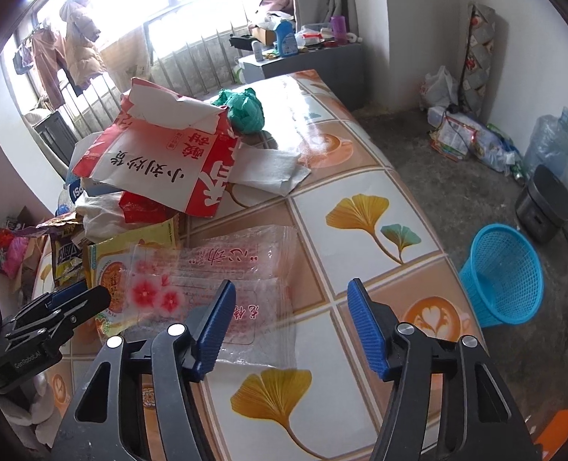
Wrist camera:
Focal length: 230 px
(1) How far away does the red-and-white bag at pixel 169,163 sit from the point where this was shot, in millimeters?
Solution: 195 mm
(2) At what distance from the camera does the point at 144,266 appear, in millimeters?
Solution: 148 mm
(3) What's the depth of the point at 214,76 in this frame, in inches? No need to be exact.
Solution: 71 in
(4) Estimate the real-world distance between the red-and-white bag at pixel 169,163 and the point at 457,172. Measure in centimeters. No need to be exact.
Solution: 102 cm
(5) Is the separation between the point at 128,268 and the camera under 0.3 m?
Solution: yes
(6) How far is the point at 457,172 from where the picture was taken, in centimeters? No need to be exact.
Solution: 74 cm
